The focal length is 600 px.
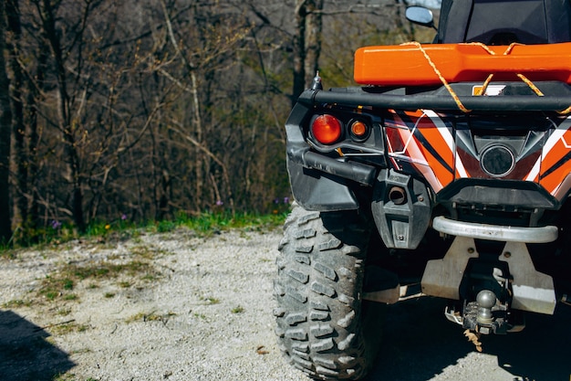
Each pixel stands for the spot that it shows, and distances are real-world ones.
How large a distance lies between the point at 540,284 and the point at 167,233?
479 centimetres

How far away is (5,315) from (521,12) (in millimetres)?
3978

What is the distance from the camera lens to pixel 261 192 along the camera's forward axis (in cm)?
1471

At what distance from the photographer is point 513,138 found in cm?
258

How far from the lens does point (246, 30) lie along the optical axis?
10.9 meters

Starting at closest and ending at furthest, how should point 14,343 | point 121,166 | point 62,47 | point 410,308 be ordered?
point 14,343 < point 410,308 < point 62,47 < point 121,166

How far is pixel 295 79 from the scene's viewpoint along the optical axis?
1238cm

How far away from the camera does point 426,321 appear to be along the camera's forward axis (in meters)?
4.34

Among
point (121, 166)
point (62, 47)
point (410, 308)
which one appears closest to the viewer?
point (410, 308)

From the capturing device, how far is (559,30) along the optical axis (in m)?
3.29

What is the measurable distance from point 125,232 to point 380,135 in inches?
190

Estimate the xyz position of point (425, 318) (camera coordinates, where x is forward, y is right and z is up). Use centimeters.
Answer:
(439, 102, -93)

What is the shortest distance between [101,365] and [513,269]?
240 centimetres

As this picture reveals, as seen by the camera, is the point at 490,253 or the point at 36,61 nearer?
the point at 490,253

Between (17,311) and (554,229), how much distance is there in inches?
146

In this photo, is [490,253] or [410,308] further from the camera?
[410,308]

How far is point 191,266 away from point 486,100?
3.70m

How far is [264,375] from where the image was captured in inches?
137

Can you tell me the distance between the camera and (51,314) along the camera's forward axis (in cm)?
436

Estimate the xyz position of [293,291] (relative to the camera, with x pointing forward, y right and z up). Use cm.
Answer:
(315, 4, -53)

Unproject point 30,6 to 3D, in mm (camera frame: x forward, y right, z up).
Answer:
(8203, -3482, 2504)

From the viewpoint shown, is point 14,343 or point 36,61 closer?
point 14,343

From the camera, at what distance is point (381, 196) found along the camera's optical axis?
278 centimetres
